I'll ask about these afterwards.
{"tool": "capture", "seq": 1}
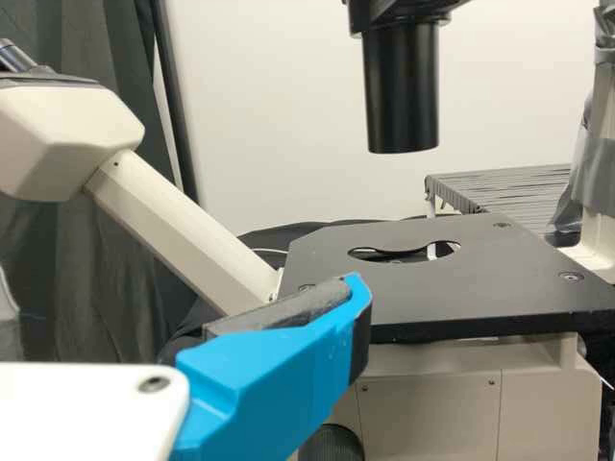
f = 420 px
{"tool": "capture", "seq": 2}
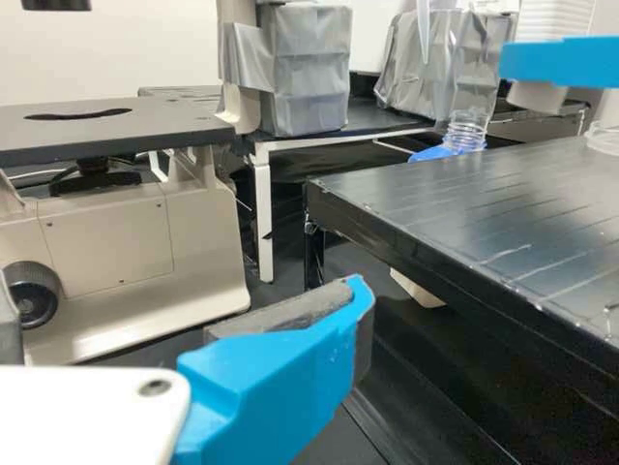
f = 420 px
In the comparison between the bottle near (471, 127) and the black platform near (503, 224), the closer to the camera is the black platform.
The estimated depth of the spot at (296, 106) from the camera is 0.397 m.
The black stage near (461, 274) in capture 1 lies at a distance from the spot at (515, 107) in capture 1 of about 1.116 m.
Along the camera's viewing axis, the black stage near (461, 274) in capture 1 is 0.267 m out.
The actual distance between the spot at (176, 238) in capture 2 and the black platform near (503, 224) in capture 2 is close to 0.263 m.
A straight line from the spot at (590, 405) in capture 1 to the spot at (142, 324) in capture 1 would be 1.214 m long.
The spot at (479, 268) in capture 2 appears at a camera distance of 0.178 m.
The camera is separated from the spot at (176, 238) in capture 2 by 0.369 m.
